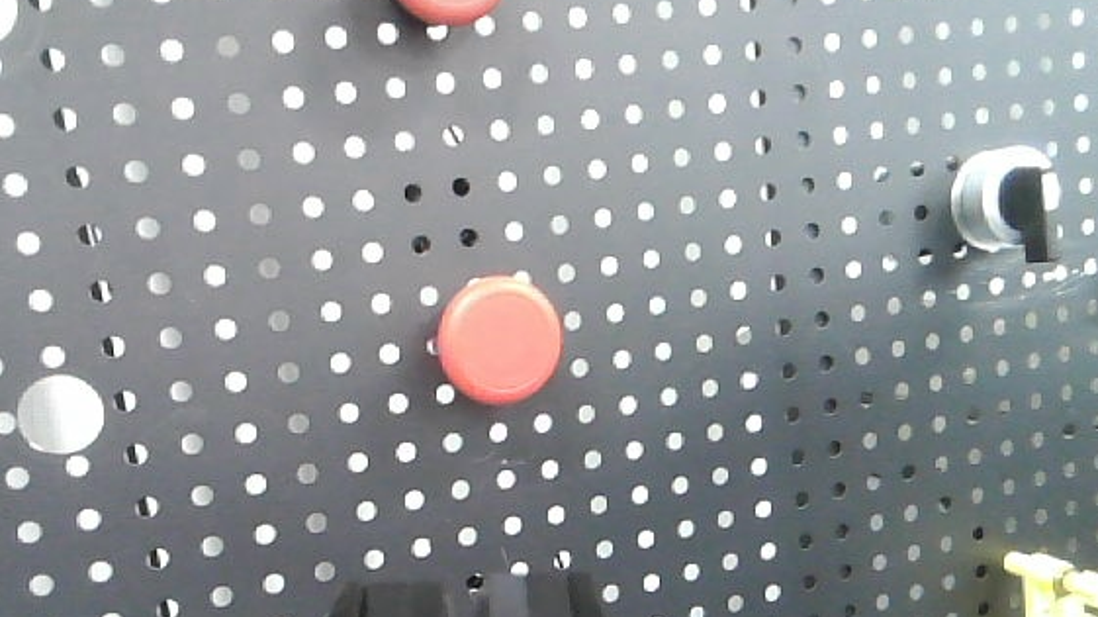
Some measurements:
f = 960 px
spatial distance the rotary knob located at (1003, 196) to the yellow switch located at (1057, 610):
15.1 cm.
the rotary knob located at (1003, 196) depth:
34.2 cm.
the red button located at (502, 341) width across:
3.8 cm.
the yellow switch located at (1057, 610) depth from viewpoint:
35.4 cm.
